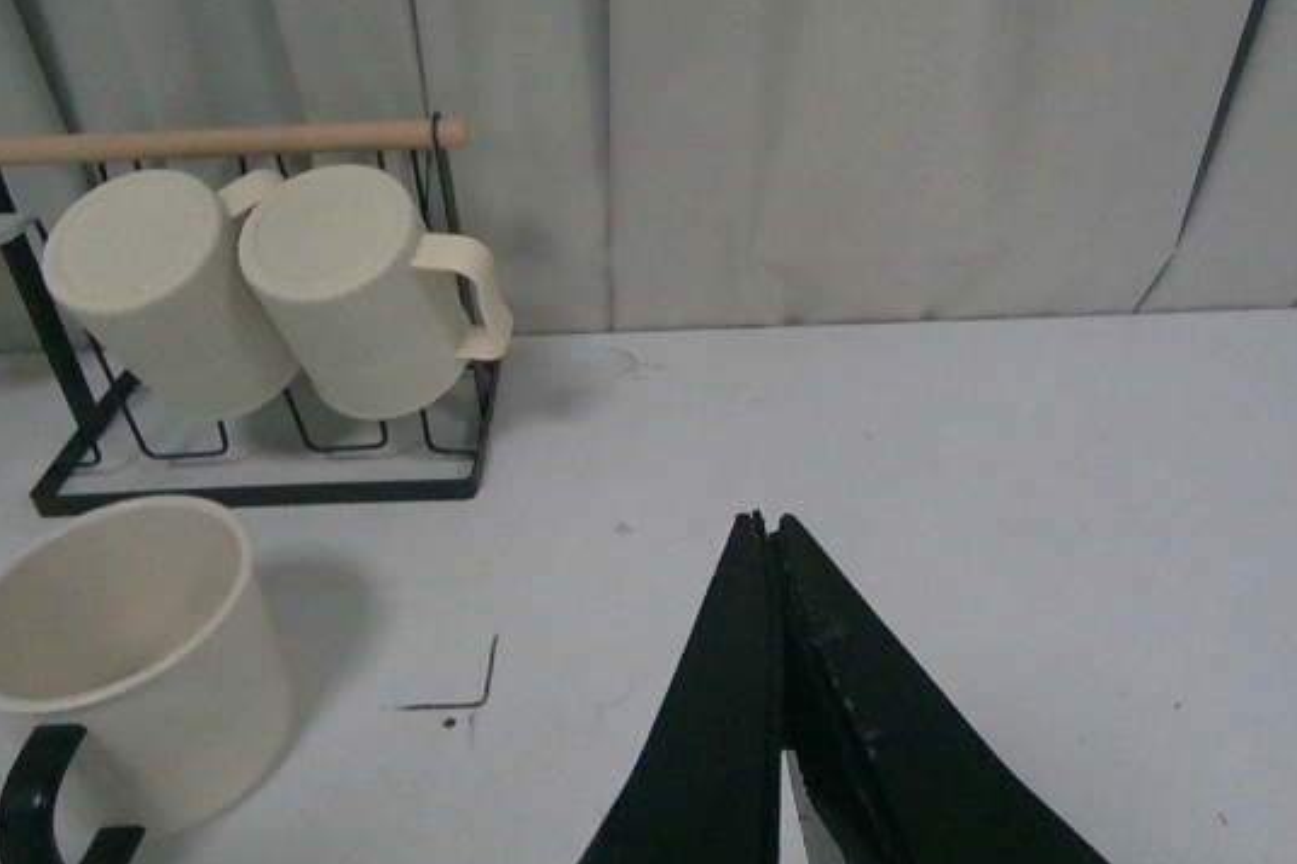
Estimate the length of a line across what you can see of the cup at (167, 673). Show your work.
True size ≈ 12.0 cm
Edge pixels: (39, 542), (267, 775)
Size in the image = sqrt((267 - 39)^2 + (775 - 542)^2) = 326 px
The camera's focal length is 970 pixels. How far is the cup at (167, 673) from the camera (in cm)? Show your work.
Depth = focal length * true size / size in the image = 970 * 12.0 / 326 = 35.7 cm
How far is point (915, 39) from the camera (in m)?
0.49
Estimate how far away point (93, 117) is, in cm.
52.0
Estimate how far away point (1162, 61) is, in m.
0.50
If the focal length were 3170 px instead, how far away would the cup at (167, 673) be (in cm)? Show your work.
Depth = focal length * true size / size in the image = 3170 * 12.0 / 326 = 116.7 cm
